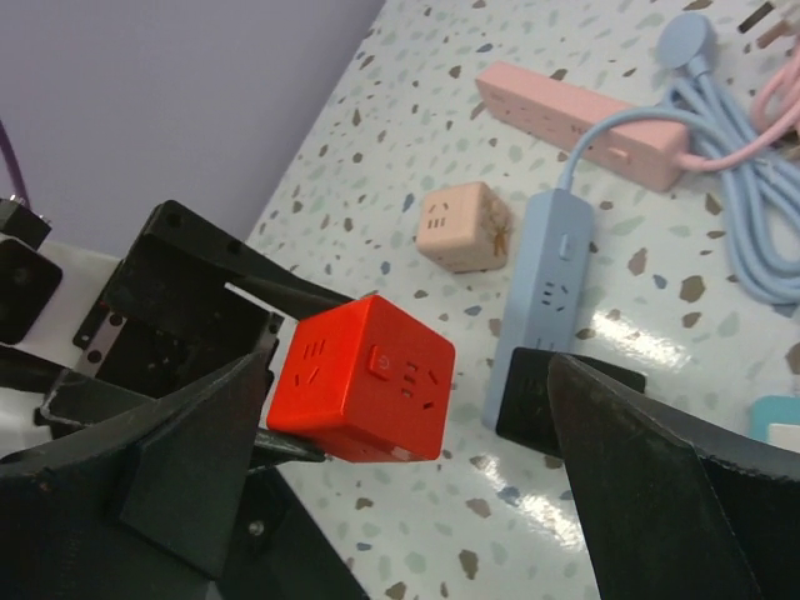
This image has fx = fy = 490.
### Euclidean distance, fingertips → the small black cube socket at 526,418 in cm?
roughly 16.5 centimeters

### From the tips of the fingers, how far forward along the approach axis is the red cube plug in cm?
roughly 2.2 centimeters

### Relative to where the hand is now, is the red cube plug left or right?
left

